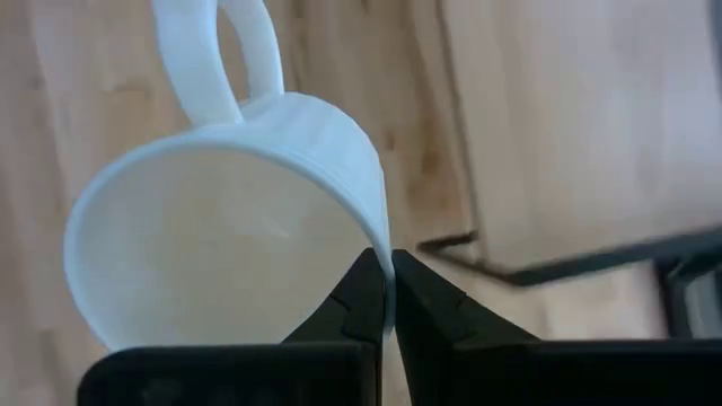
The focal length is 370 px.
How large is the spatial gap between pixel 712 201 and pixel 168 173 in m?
0.341

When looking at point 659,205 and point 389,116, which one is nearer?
point 659,205

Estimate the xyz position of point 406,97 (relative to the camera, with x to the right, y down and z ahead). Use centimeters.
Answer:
(4.8, -11.1, 37.6)

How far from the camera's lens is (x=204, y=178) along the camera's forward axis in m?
0.125

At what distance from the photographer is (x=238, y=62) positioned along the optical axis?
35.2cm

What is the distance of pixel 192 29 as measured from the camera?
8.5 centimetres

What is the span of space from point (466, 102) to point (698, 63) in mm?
177

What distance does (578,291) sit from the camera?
1.319 ft

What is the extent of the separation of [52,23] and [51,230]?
0.617 ft

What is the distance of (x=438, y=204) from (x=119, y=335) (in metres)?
0.312

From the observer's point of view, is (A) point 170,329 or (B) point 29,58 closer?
(A) point 170,329

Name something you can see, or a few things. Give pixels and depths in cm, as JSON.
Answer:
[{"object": "white mug", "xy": [232, 214], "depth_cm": 14.0}]

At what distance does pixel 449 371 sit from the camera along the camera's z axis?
6.1 cm

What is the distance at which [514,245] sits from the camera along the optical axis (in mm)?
234

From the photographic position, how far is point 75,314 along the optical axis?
1.062 ft

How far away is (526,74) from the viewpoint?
0.774 ft

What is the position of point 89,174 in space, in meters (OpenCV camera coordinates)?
(-0.246, -0.028, 0.330)

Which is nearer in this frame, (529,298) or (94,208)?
(94,208)
